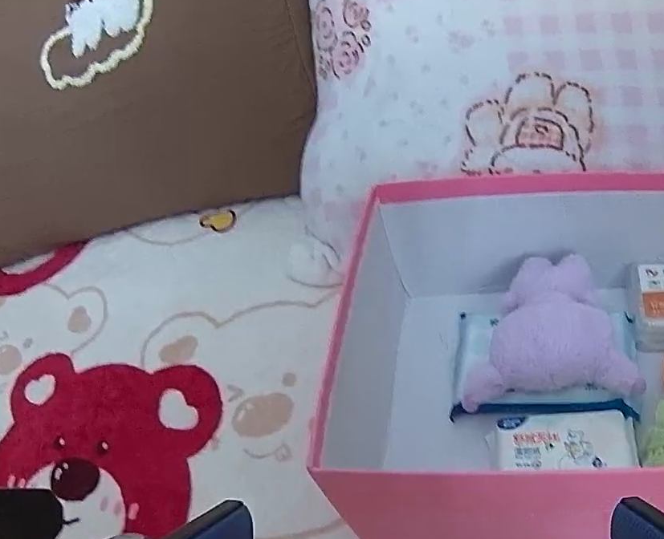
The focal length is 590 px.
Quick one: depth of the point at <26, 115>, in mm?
557
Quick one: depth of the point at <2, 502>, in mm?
151
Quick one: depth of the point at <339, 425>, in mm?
291
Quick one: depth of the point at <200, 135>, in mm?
543
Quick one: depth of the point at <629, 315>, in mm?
379
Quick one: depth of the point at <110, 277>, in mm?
582
